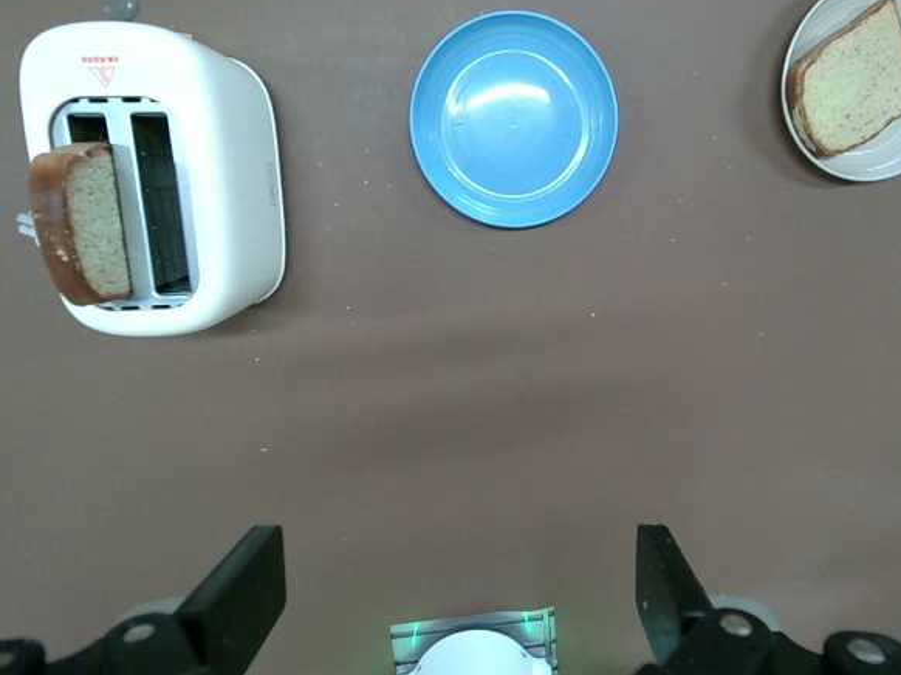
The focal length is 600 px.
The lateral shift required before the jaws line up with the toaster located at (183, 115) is 212 millimeters to the left.
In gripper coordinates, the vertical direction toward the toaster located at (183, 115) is up.
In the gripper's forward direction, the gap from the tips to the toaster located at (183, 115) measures 267 millimeters.
